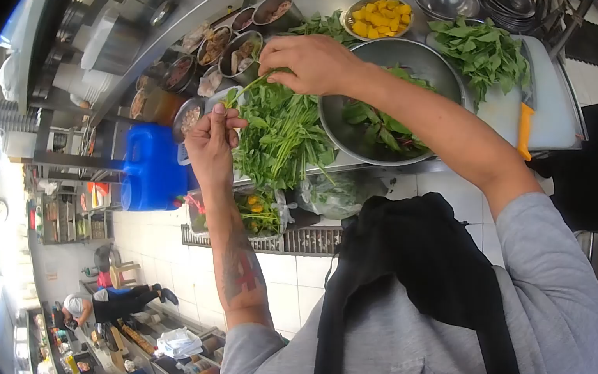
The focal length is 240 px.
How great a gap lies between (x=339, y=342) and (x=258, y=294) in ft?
0.728

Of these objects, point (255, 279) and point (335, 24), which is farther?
point (335, 24)

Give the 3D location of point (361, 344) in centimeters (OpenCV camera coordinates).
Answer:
(6.0, 15.9, 19.7)

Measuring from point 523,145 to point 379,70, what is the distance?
0.427 m

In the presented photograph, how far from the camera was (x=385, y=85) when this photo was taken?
0.845ft

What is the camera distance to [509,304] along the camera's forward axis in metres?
0.127

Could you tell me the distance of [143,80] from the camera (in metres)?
1.090

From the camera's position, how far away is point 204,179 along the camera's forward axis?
12.61 inches

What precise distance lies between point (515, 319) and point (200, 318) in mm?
2708

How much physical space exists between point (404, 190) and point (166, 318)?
9.701 ft

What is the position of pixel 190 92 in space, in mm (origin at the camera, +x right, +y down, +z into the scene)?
(-429, -369, 812)

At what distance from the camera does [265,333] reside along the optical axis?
0.312 m

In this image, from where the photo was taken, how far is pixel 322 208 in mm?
1067

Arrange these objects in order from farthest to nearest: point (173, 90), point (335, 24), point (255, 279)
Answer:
1. point (173, 90)
2. point (335, 24)
3. point (255, 279)

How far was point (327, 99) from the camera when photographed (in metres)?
0.565

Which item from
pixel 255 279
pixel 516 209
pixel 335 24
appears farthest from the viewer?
pixel 335 24

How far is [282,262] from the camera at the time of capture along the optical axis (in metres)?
1.663

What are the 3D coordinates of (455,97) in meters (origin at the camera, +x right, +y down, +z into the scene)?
(0.353, -0.218, 0.439)

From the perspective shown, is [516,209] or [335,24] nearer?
[516,209]

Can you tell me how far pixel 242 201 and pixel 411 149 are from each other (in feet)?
3.173

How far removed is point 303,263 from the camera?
157.6 centimetres

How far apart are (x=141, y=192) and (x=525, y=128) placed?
1130mm
